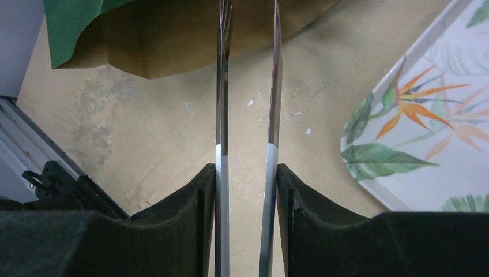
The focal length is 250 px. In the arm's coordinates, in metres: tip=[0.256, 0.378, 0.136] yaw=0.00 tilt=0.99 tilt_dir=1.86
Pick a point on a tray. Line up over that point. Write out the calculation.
Tray: at (414, 139)
Going straight down, the gripper lands at: (294, 160)
Offset right in the picture: about 0.107 m
Offset up in the picture: about 0.019 m
Picture right, in the arm's axes = (cos(yaw), sin(yaw)) = (cos(0.00), sin(0.00)) = (1.000, 0.000)
Picture up, in the arm's axes = (-sin(yaw), cos(yaw)) = (0.000, 1.000)
Move = offset right * picture right + offset up * picture up = 0.107 * (1.000, 0.000) + 0.019 * (0.000, 1.000) = (0.107, 0.019) m
Goal = tip + move = (0.256, 0.378) + (0.107, 0.019) = (0.363, 0.397) m
Distance to move = sqrt(0.107^2 + 0.019^2) = 0.109 m
Already lined up (within 0.02 m)? 0.109 >= 0.02, so no
